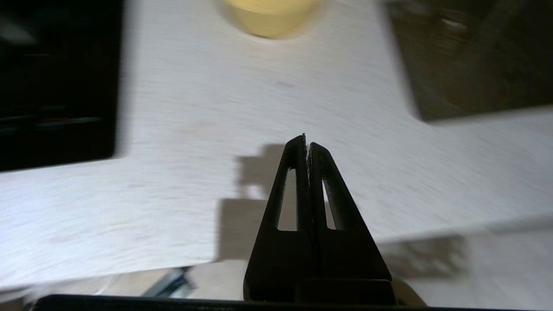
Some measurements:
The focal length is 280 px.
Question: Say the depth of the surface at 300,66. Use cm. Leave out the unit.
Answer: 32.4

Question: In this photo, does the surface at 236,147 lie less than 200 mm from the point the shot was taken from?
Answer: no

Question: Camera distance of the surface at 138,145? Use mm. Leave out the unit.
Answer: 293

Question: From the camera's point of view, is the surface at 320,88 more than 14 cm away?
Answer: yes

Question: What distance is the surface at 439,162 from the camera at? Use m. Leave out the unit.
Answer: 0.275

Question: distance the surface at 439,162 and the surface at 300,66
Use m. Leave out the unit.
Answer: 0.179

